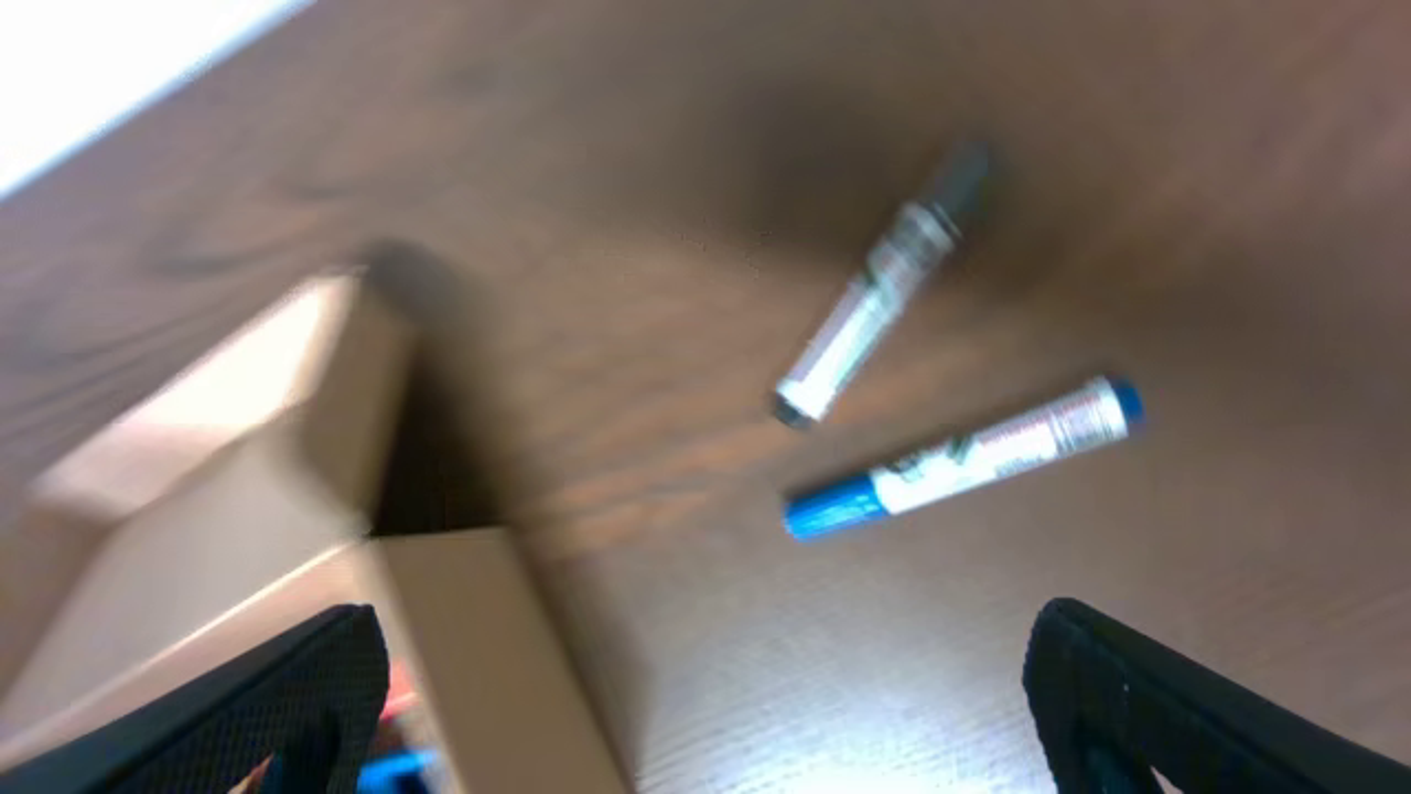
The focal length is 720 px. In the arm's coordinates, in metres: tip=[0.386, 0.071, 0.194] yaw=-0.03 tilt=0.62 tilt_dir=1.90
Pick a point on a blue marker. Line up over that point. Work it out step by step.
Blue marker: pixel (1090, 417)
Going straight down, the gripper lands at: (824, 551)
Gap right in the image ~ 0.100 m
Gap up in the image ~ 0.051 m
Image right, in the arm's axes = (cos(yaw), sin(yaw)) = (cos(-0.03), sin(-0.03)) = (1.000, -0.030)
Image up, in the arm's axes = (-sin(yaw), cos(yaw)) = (0.030, 1.000)
Move = gap right * image right + gap up * image up = 0.100 * (1.000, -0.030) + 0.051 * (0.030, 1.000) = (0.102, 0.048) m
Target = tip + move = (0.386, 0.071) + (0.102, 0.048) = (0.488, 0.119) m
Length of the move = sqrt(0.102**2 + 0.048**2) = 0.113 m
Lined up already (within 0.02 m)? 0.113 >= 0.02, so no
